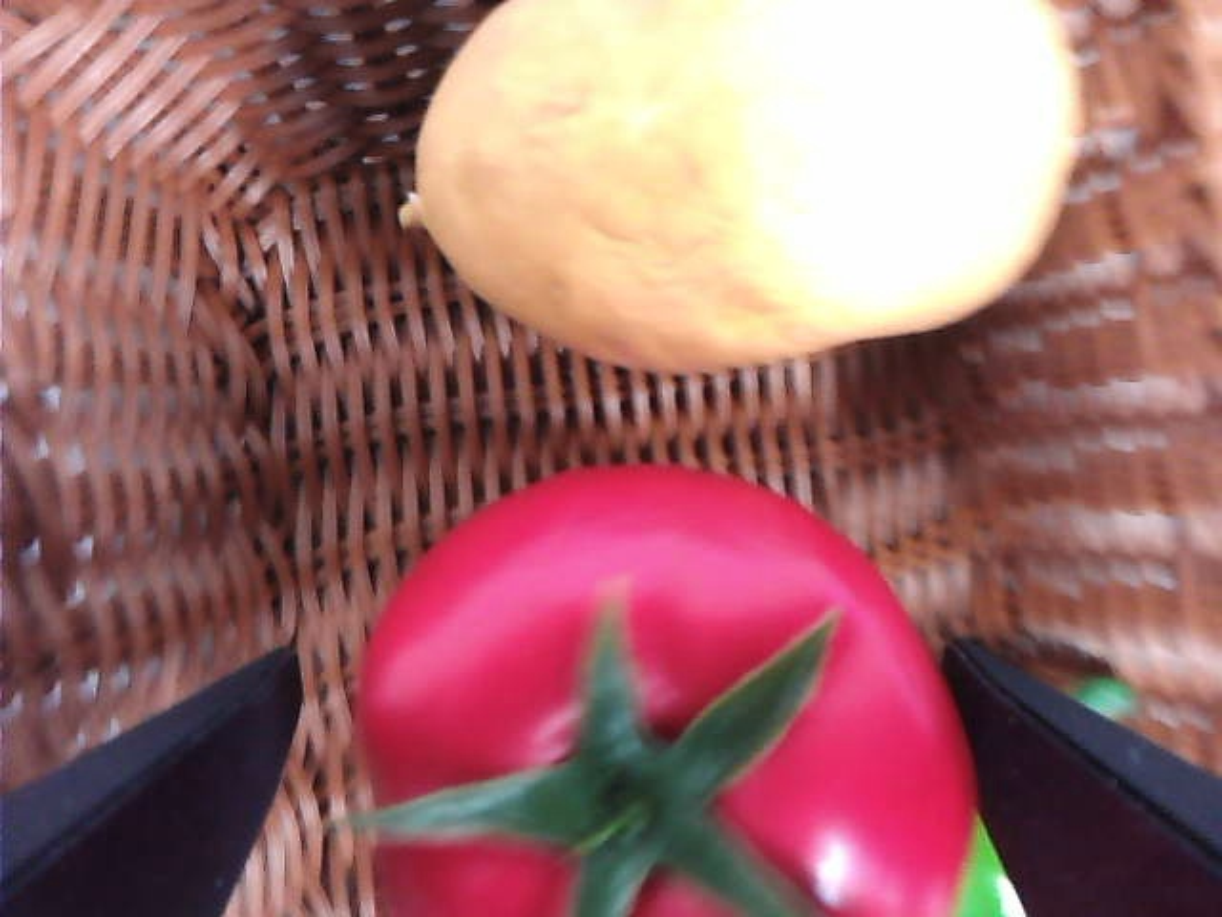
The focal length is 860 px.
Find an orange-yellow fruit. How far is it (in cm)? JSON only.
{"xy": [755, 161], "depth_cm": 10.5}
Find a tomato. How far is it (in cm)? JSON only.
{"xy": [659, 709], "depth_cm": 9.8}
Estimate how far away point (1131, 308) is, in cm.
13.0
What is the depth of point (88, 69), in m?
0.131
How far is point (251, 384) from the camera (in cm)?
16.5
